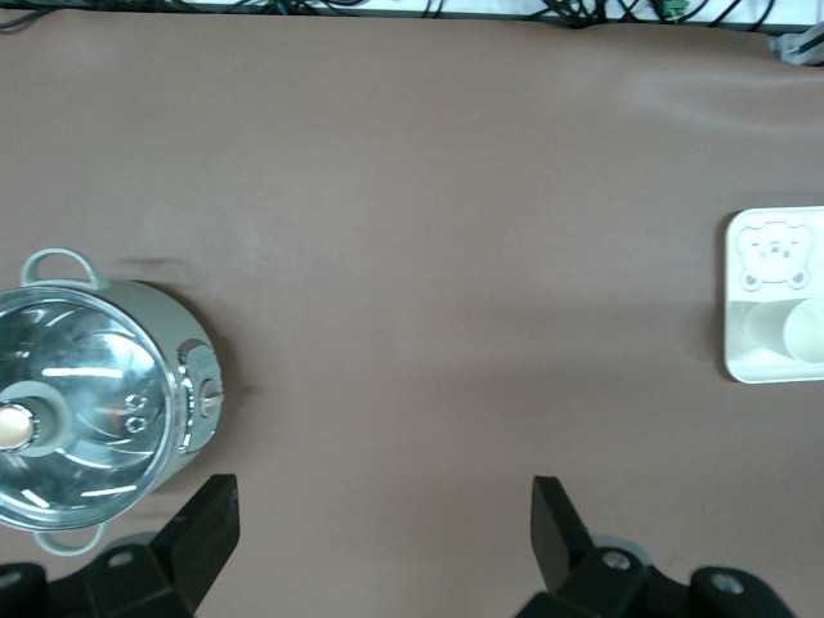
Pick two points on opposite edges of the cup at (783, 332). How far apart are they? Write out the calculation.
Physical span ≈ 6.3 cm
Edge pixels: (783, 301), (783, 354)
Span in the image = 354 - 301 = 53 px
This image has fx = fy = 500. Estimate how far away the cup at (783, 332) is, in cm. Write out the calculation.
Distance = focal length * physical span / span in the image = 500 * 6.3 / 53 = 59.4 cm
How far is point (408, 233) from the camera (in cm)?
61.2
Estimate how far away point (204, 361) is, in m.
0.539
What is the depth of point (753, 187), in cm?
62.4
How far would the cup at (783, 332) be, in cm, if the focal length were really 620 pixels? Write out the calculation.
Distance = focal length * physical span / span in the image = 620 * 6.3 / 53 = 73.7 cm
